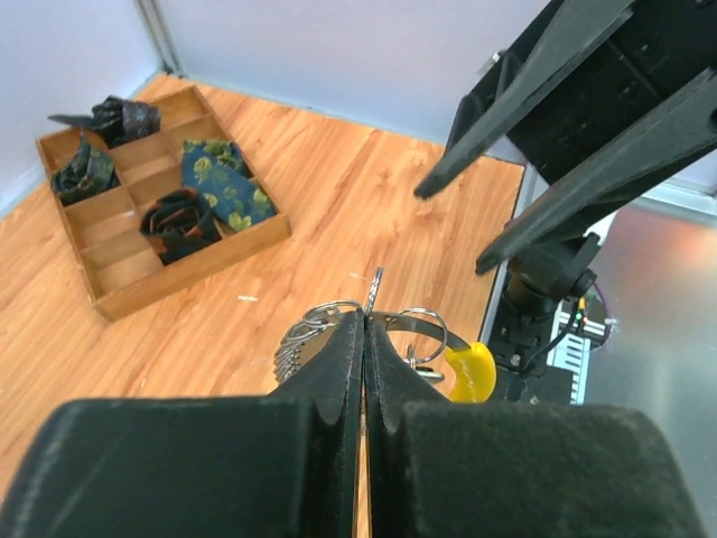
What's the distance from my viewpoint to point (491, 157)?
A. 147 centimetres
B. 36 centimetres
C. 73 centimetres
C
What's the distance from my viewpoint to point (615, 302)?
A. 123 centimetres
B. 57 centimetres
B
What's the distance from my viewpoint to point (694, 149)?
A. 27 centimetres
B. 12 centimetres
B
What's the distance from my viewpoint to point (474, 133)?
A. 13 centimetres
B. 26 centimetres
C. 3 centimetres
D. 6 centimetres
A
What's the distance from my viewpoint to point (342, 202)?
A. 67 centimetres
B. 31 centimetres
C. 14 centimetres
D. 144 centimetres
A
